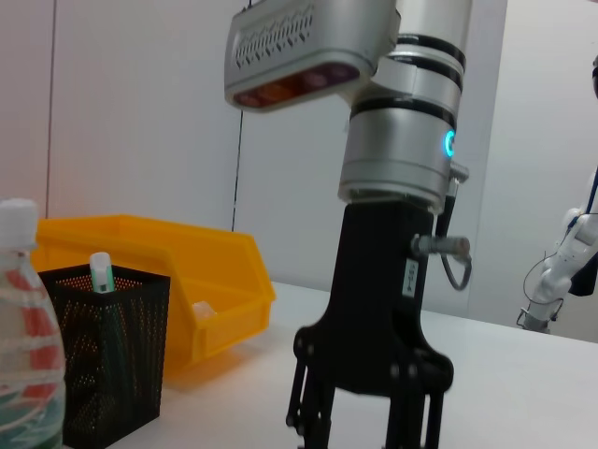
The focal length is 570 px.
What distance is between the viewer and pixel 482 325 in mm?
783

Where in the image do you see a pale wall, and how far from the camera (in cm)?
(141,123), 73.9 cm

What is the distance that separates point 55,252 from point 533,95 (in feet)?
7.329

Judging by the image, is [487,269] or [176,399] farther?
[487,269]

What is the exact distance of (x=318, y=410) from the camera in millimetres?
311

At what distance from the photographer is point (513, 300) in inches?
95.98

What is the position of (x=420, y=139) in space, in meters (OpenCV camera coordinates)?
(0.067, -0.046, 0.303)

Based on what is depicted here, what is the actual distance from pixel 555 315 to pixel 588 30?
1150mm

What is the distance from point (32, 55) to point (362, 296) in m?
0.457

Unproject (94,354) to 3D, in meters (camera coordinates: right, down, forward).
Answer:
(-0.127, 0.082, 0.368)

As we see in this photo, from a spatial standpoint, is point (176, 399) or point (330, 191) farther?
point (330, 191)

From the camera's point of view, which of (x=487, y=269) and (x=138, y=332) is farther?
(x=487, y=269)

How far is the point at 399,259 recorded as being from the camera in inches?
11.64

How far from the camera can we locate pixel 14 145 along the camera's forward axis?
0.572 m

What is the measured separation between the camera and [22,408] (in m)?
0.245

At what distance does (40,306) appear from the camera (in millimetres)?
259

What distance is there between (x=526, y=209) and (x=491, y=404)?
6.685 ft

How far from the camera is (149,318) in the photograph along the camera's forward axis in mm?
407
